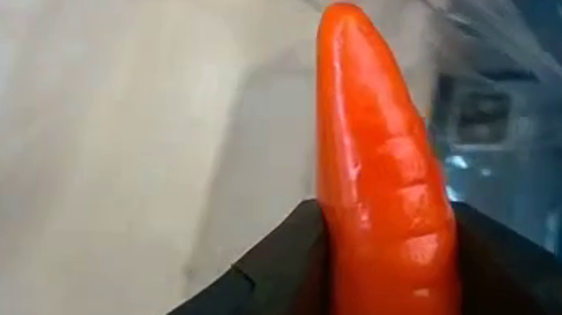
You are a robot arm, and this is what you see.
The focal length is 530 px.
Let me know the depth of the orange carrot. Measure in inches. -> 3.3
